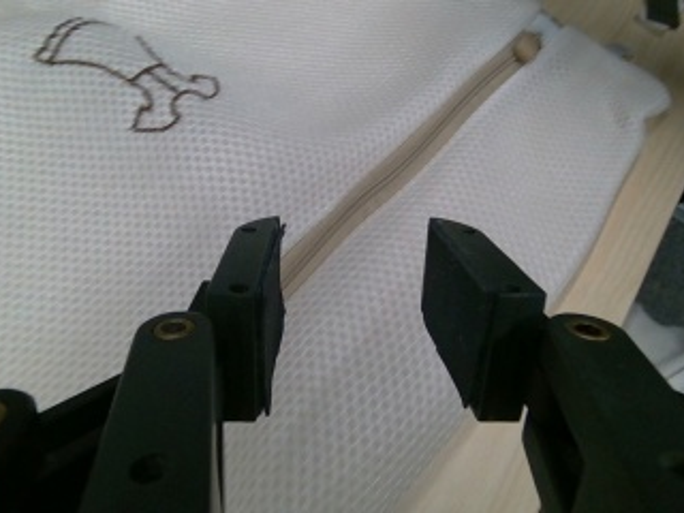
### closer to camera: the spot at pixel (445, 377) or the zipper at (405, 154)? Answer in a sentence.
Looking at the spot at pixel (445, 377) and the zipper at (405, 154), the camera sits closer to the spot at pixel (445, 377).

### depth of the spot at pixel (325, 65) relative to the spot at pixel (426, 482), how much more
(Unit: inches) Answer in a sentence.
Relative to the camera, the spot at pixel (325, 65) is deeper than the spot at pixel (426, 482) by 2.9 in.

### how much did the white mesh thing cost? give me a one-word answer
unknown

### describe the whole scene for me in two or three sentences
a black two-fingered gripper is open above a white mesh fabric item with a beige zipper running diagonally across it. there's a brown stitched outline on the fabric at the upper left. the fabric is lying on a light wood surface, which shows along the right side.

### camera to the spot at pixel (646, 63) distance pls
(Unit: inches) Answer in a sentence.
Along the camera's viewing axis, the spot at pixel (646, 63) is 11.2 in out.

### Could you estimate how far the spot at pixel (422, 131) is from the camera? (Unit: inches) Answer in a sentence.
The distance from the camera to the spot at pixel (422, 131) comes out to 8.9 in.

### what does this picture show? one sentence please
it shows a black gripper held open over a white mesh bag with a beige zipper, on a light wooden surface.

